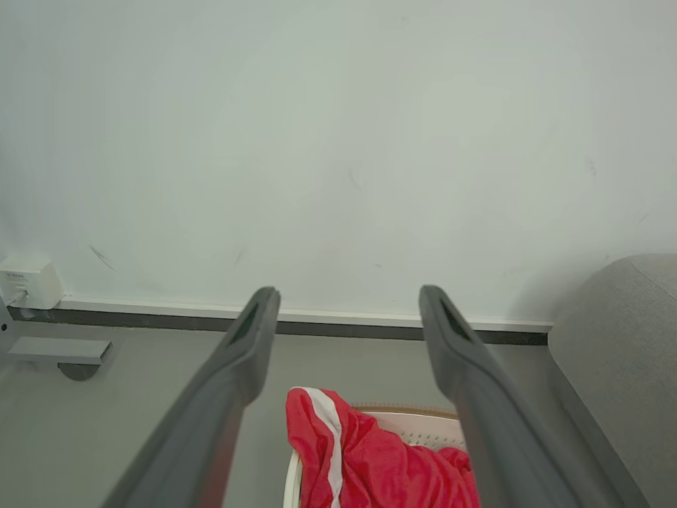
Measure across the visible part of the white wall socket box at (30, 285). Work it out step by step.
Real size ~ 10.9 cm
Opposite edges: (20, 254), (38, 308)
Size in pixels = sqrt((38 - 20)**2 + (308 - 254)**2) = 57 px
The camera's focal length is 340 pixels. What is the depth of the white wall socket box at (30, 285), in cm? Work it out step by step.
Depth = focal length * real size / size in pixels = 340 * 10.9 / 57 = 65.0 cm
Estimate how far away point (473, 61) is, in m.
0.513
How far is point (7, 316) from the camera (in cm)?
56.9
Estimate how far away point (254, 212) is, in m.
0.628
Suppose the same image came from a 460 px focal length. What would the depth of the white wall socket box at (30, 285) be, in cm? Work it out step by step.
Depth = focal length * real size / size in pixels = 460 * 10.9 / 57 = 88.0 cm
